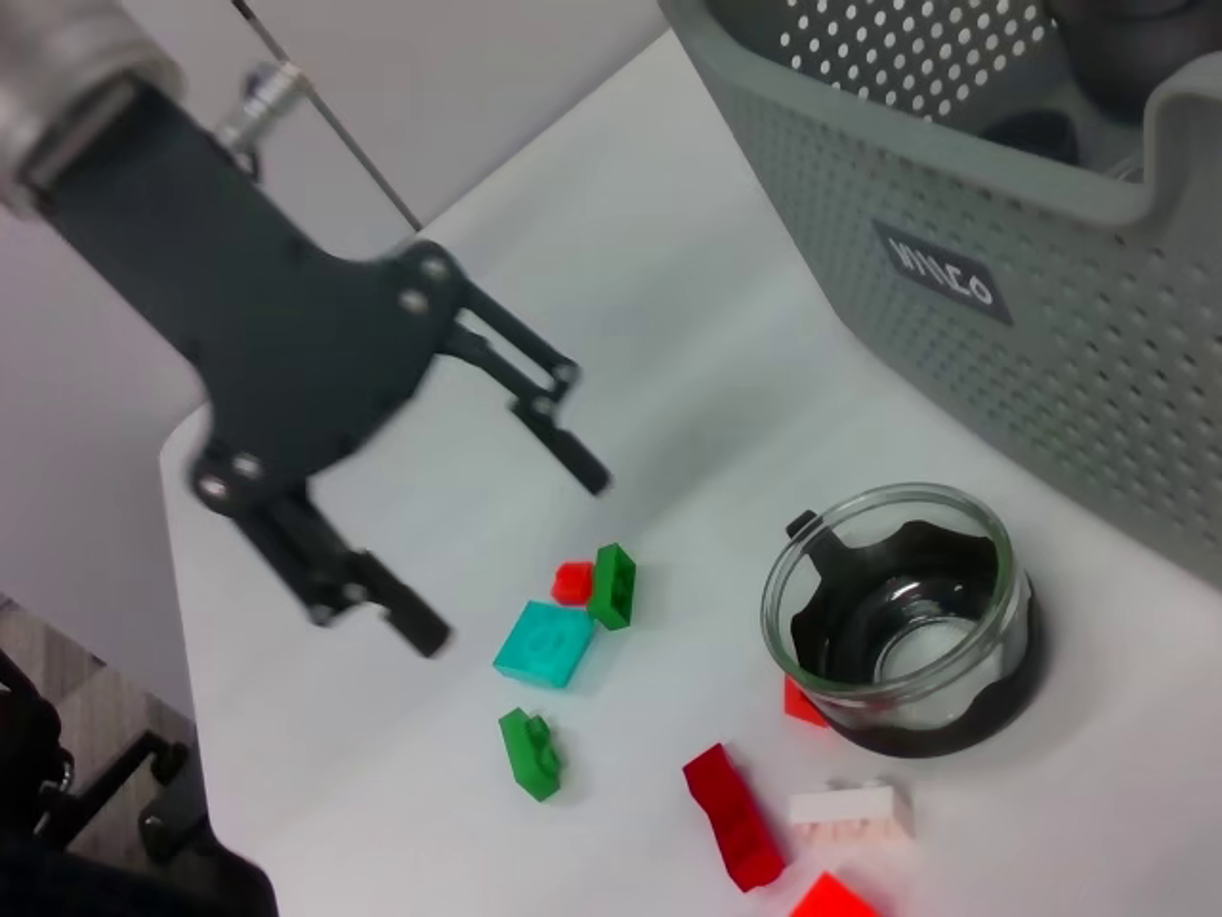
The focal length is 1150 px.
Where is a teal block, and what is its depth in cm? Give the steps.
Position in the image: (548, 639)
Edges: (527, 681), (564, 607)
Span in the image = sqrt((564 - 527)^2 + (681 - 607)^2) = 83 px
Actual span ≈ 3.2 cm
Depth = focal length * actual span / span in the image = 1150 * 3.2 / 83 = 44.3 cm
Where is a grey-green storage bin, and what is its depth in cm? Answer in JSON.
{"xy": [1037, 291], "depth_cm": 27.8}
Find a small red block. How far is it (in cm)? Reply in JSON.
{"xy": [575, 577], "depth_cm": 45.6}
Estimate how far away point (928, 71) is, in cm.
48.1
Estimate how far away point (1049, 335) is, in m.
0.291
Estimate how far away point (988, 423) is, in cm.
37.3
